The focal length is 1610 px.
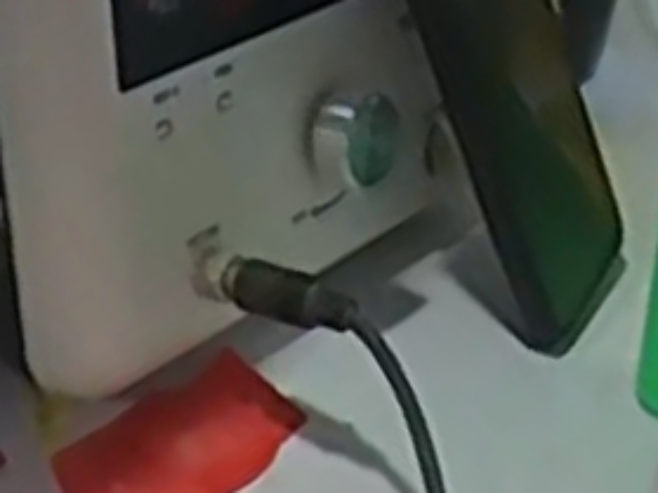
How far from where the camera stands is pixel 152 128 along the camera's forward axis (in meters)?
0.432

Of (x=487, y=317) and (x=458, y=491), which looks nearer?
(x=458, y=491)

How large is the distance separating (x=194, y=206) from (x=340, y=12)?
0.247 feet

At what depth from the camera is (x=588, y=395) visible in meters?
0.502

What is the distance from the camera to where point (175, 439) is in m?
0.459

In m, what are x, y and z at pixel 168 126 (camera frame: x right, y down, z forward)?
(-0.043, -0.033, 0.437)

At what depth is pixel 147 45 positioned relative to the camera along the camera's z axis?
419mm

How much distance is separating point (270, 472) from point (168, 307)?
0.177 feet

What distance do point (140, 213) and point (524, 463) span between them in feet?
0.454

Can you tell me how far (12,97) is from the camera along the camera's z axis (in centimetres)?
41.3

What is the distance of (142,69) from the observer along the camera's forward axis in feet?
1.370

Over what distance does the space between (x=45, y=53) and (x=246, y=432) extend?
0.129 meters

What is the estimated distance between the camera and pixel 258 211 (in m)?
0.480

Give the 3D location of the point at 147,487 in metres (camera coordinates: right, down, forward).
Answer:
(-0.049, 0.066, 0.437)

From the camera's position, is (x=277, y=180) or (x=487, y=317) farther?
(x=487, y=317)

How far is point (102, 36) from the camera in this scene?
0.410 meters

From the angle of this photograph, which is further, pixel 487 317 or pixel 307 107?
pixel 487 317

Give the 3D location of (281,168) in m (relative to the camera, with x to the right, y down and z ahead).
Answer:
(-0.014, -0.023, 0.484)

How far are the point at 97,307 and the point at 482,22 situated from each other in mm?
240

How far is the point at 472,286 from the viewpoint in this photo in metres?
0.561
